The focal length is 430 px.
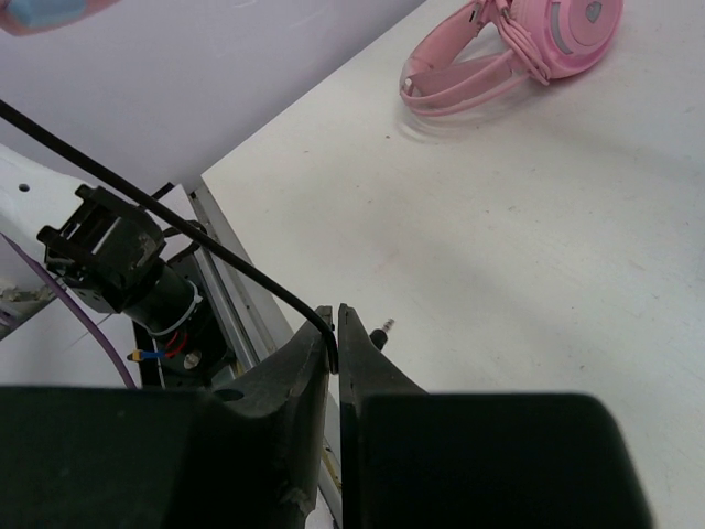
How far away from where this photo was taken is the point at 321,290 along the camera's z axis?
0.39 metres

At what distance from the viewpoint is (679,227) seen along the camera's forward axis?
0.27 metres

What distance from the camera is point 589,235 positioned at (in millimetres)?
300

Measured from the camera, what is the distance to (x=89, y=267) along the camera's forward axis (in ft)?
1.11

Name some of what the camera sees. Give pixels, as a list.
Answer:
- cable (174, 217)

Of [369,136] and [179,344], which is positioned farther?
[369,136]

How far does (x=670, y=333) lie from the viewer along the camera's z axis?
240mm

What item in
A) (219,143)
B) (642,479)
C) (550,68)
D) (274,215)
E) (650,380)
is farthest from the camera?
(219,143)

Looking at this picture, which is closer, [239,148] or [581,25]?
[581,25]

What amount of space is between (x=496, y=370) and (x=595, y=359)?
0.186 feet

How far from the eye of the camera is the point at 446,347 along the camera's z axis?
11.70 inches

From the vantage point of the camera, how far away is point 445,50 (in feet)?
1.64

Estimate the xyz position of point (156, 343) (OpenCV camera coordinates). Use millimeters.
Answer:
(-200, 74, 438)

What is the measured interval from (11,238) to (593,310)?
429mm

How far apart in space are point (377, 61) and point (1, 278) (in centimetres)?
64.0

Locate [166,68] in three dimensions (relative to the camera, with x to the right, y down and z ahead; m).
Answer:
(-0.262, -0.284, 0.601)

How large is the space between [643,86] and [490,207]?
0.557 feet

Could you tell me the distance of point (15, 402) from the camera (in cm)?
3.4
